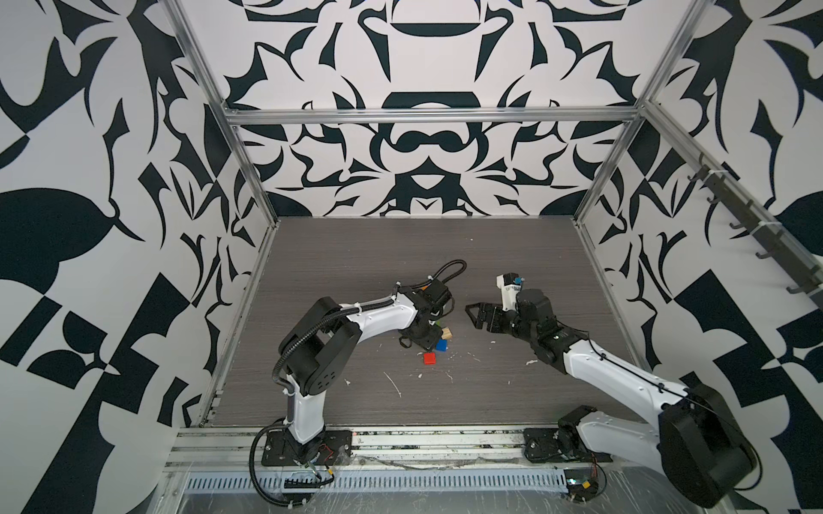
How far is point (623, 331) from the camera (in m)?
0.983
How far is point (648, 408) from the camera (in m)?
0.465
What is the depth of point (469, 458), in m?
0.743
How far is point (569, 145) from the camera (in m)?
1.052
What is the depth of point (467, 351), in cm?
90.6
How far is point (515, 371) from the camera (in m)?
0.872
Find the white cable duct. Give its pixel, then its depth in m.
(501, 480), 0.715 m
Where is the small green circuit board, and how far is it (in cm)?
(582, 485), 71.5 cm
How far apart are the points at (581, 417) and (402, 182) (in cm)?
86.0
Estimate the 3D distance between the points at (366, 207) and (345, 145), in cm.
26.6
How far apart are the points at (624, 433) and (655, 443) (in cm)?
6.2
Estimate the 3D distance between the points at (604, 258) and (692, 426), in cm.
84.6
